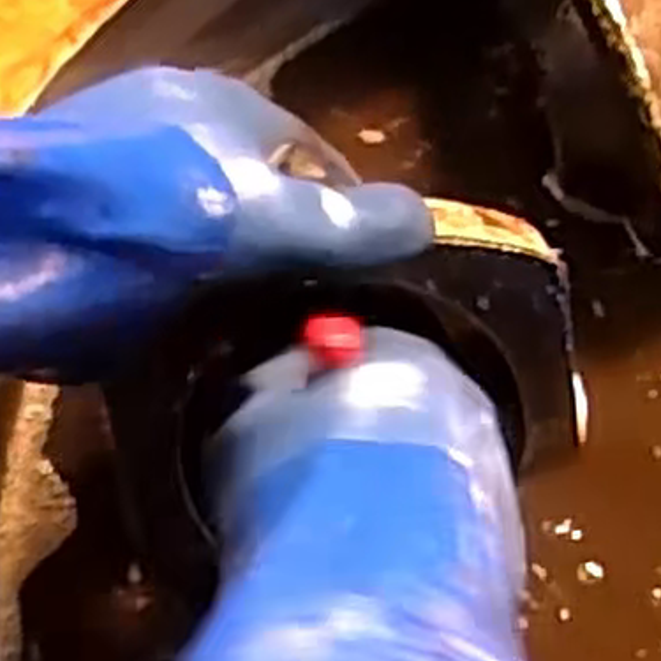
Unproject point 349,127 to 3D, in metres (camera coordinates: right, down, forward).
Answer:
(0.008, -0.080, 0.533)

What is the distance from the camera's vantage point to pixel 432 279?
1.429ft

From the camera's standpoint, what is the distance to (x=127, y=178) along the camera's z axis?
0.350 meters

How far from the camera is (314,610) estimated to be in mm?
260

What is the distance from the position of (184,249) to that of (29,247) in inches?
1.70

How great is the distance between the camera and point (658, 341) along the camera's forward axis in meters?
0.478

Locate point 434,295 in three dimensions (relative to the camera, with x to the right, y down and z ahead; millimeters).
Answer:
(34, -11, 436)

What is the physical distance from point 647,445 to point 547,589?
0.210 feet

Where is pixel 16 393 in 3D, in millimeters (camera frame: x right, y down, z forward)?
(-110, 23, 478)

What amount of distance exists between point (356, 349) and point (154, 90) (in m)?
0.107

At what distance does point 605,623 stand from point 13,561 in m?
0.202

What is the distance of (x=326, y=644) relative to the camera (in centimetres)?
25.2

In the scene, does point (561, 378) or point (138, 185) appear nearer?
point (138, 185)

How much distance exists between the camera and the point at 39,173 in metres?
0.327

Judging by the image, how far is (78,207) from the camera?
34.1 centimetres

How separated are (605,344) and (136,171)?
0.201 meters

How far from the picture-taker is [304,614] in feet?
0.848

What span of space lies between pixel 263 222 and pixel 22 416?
0.493 feet

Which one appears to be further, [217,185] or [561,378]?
[561,378]

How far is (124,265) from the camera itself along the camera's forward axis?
0.357m
